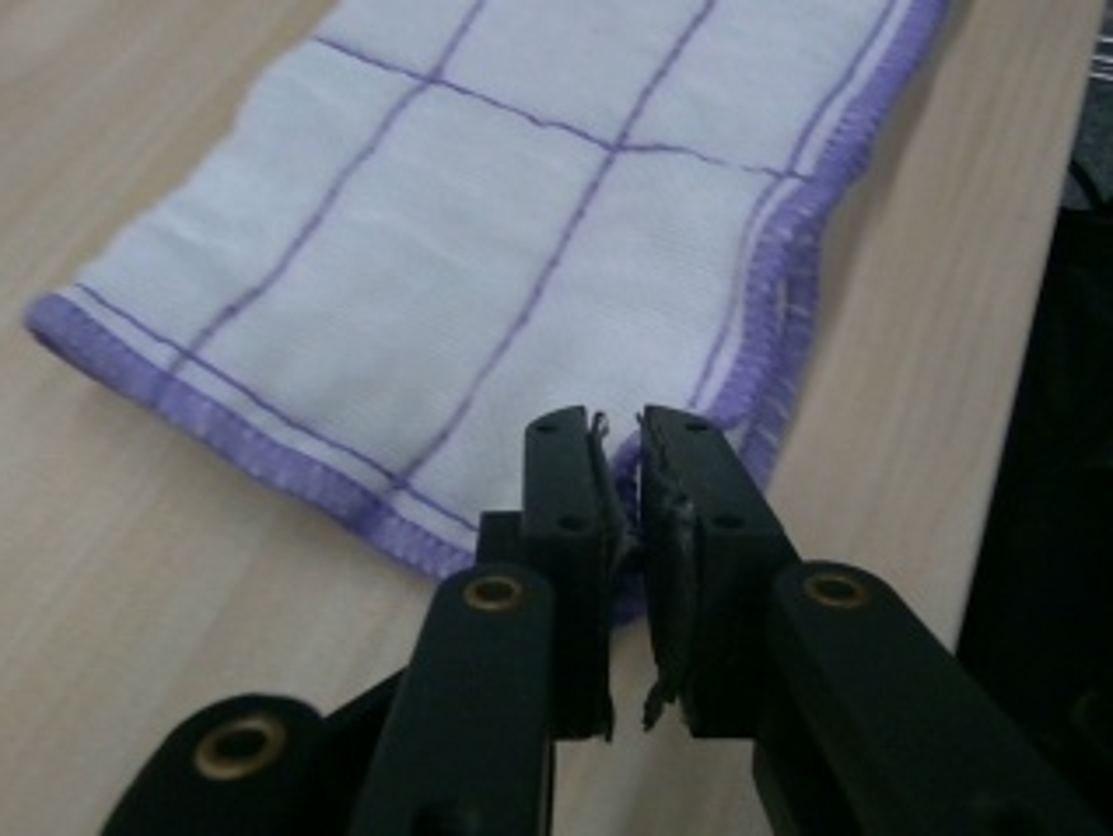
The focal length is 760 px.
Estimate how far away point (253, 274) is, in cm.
13.9
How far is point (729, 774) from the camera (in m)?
0.109
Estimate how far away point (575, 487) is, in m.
0.083
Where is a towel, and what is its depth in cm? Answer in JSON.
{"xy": [488, 236], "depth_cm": 15.2}
